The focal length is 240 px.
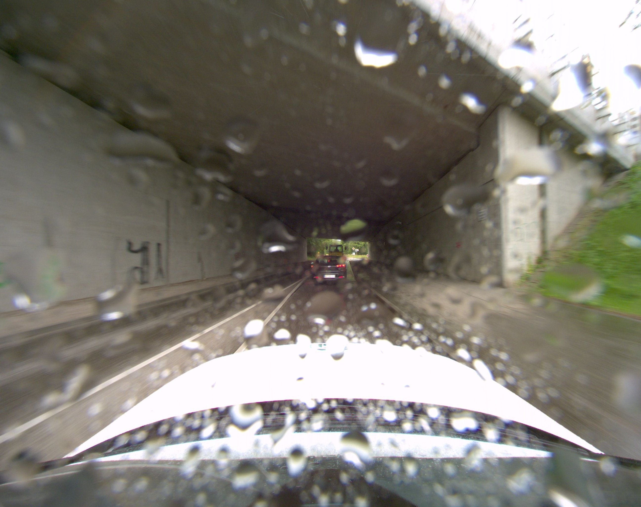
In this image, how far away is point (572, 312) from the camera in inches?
202

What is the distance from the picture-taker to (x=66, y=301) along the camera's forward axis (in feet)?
23.5

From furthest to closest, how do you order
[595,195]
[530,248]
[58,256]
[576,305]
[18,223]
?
[595,195], [530,248], [58,256], [18,223], [576,305]

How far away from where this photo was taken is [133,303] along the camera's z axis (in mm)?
6967

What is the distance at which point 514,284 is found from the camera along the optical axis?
852 centimetres

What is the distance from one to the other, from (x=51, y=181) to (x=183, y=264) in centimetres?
617

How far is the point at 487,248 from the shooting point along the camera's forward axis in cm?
941

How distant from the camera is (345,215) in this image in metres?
31.8

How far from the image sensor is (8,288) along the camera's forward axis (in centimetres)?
601

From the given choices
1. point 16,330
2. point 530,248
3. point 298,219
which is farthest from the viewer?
point 298,219

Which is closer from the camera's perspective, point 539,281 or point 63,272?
point 63,272

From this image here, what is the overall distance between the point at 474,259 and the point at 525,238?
192 cm

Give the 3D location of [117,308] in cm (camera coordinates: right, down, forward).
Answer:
(-563, 151, 650)

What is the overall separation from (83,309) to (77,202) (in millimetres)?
3620

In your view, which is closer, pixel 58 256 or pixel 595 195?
pixel 58 256

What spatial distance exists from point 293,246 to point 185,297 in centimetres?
2977

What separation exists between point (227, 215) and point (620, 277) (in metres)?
18.7

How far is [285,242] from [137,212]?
23.8 metres

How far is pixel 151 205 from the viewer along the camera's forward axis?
10523 millimetres

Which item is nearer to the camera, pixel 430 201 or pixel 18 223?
pixel 18 223

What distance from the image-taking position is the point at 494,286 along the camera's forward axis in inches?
345

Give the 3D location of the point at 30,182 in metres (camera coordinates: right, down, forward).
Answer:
(-7.91, -1.85, 6.45)

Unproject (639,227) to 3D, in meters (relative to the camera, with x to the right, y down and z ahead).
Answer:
(11.10, -0.87, 8.47)
